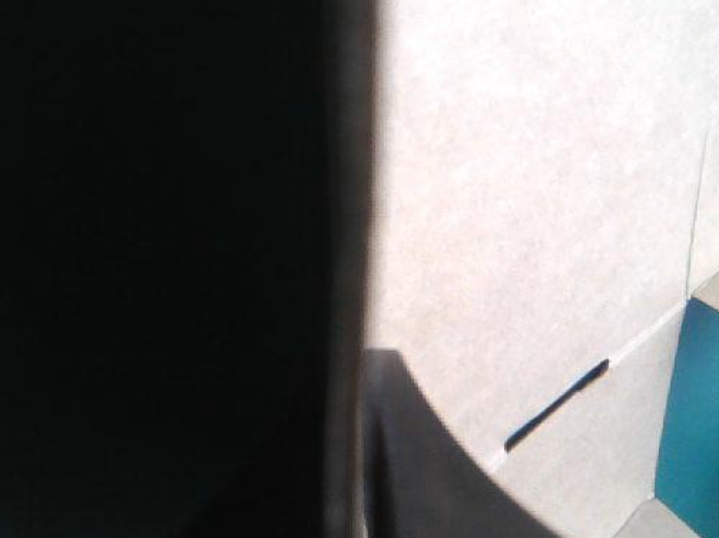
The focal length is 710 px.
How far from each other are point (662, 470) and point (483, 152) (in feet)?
0.797

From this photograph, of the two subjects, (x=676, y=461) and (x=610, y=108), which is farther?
(x=676, y=461)

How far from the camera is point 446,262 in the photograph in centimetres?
17.7

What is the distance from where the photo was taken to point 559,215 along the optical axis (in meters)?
0.209

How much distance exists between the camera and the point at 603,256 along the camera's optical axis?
240 millimetres

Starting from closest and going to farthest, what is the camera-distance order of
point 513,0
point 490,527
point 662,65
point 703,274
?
point 490,527, point 513,0, point 662,65, point 703,274

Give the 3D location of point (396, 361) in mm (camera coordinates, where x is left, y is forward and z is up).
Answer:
(-6, 114, -15)

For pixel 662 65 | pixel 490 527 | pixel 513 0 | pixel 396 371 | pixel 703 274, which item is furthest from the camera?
pixel 703 274

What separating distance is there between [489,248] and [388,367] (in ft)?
0.284

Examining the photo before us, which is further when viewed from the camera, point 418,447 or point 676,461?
point 676,461

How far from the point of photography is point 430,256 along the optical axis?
0.172 metres

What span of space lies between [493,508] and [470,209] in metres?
0.110

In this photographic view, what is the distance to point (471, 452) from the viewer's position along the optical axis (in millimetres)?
220

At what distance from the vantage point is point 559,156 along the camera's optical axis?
0.650ft

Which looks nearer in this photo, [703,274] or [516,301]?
[516,301]

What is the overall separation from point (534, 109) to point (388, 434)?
0.119 metres

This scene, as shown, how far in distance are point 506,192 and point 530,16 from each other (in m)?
0.044

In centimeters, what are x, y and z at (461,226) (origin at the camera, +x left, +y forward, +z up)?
(-2.6, 17.7, 1.1)

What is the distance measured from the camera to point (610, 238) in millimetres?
239

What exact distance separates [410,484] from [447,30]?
102 millimetres

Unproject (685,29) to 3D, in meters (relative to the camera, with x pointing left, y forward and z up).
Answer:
(-0.105, 0.227, 0.078)

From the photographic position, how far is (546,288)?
0.219 metres

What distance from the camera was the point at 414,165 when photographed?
0.512 feet
